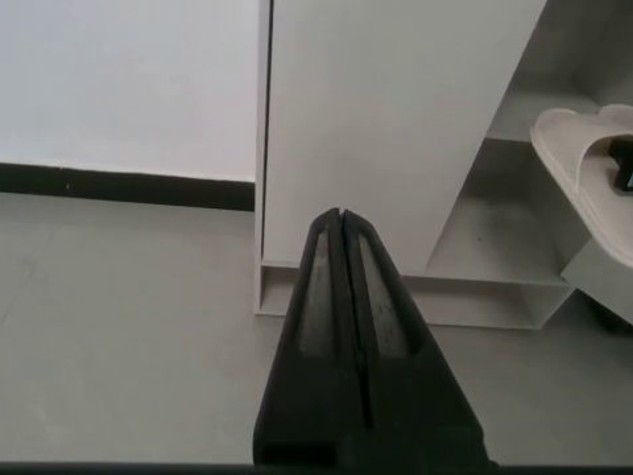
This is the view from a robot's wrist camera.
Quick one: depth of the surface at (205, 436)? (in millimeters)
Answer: 518
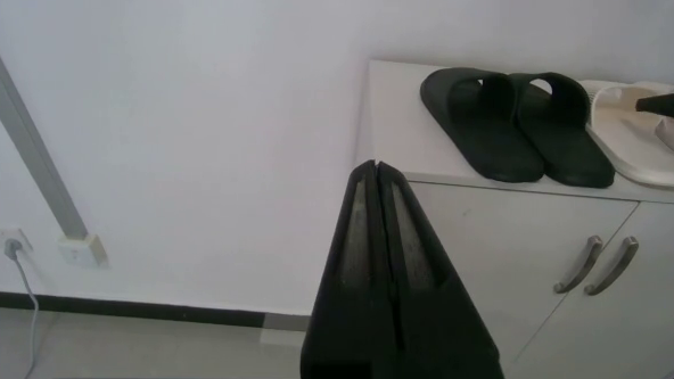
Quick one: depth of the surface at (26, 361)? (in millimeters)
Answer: 779
